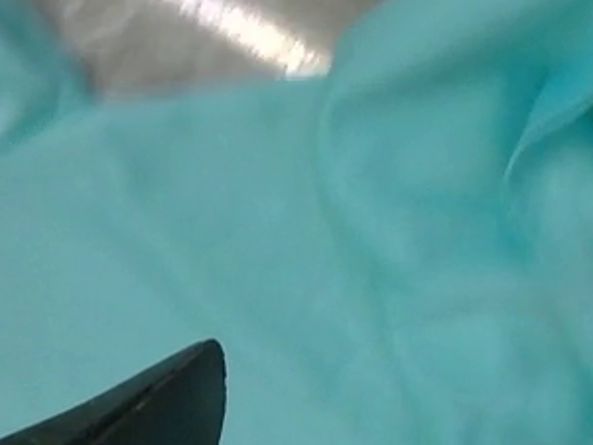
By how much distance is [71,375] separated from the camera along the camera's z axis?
1.080ft

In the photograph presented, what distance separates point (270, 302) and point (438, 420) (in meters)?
0.080

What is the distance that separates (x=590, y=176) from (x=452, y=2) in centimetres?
7.8

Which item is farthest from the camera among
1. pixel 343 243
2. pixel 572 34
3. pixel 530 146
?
pixel 343 243

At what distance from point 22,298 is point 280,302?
0.345ft

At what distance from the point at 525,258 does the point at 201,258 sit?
4.97 inches

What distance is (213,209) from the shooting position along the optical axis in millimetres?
314

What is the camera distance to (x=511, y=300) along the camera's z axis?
0.896 ft

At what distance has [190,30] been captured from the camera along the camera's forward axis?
316mm

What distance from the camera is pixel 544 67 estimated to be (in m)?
0.257

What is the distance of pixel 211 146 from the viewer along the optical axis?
1.029ft

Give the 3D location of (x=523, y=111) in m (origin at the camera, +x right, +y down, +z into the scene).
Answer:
(0.080, -0.040, 0.269)

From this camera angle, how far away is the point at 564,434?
0.892ft

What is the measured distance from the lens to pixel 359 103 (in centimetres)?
26.9

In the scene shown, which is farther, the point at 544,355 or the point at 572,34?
the point at 544,355

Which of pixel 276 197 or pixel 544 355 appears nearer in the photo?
pixel 544 355

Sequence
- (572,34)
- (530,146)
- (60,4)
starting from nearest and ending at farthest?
(572,34) < (530,146) < (60,4)

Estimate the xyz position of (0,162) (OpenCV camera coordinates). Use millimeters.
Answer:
(-115, -23, 333)

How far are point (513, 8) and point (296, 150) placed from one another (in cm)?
10.5

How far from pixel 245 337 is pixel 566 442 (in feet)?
0.428

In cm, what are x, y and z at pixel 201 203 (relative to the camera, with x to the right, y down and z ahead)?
(-3.6, -0.7, 31.5)

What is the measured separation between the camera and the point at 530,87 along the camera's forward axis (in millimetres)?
266

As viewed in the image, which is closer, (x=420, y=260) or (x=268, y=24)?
(x=420, y=260)
